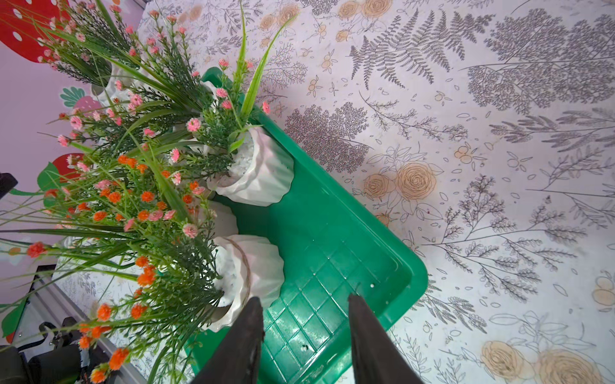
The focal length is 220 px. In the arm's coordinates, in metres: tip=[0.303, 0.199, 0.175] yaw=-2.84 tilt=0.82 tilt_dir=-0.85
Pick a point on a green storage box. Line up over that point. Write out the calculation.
Green storage box: at (342, 255)
Where the gripper would land: (362, 276)
Offset right in the picture ≈ -0.022 m
Offset up in the picture ≈ 0.020 m
Picture right, in the arm's axes = (cos(yaw), sin(yaw)) = (cos(-2.84), sin(-2.84)) = (-0.955, -0.297)
Picture up, in the arm's axes = (-sin(yaw), cos(yaw)) = (0.297, -0.955)
Move = offset right · picture right + offset up · picture up = -0.022 · (-0.955, -0.297) + 0.020 · (0.297, -0.955) = (0.027, -0.013) m
Goal = tip + move = (0.303, 0.199) + (0.027, -0.013) = (0.330, 0.186) m
Length of the move = √(0.027² + (-0.013)²) = 0.030 m
Lined up before the move (within 0.02 m)? 0.030 ≥ 0.02, so no
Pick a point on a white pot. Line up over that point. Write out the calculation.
White pot: at (263, 184)
Where the gripper would land: (362, 276)
Offset right in the picture ≈ -0.097 m
Offset up in the picture ≈ 0.093 m
Picture right, in the arm's axes = (cos(yaw), sin(yaw)) = (cos(-2.84), sin(-2.84)) = (-0.955, -0.297)
Picture up, in the arm's axes = (-sin(yaw), cos(yaw)) = (0.297, -0.955)
Move = offset right · picture right + offset up · picture up = -0.097 · (-0.955, -0.297) + 0.093 · (0.297, -0.955) = (0.120, -0.060) m
Goal = tip + move = (0.303, 0.199) + (0.120, -0.060) = (0.423, 0.139) m
Length of the move = √(0.120² + (-0.060)²) = 0.134 m
Lined up before the move (within 0.02 m)? 0.134 ≥ 0.02, so no
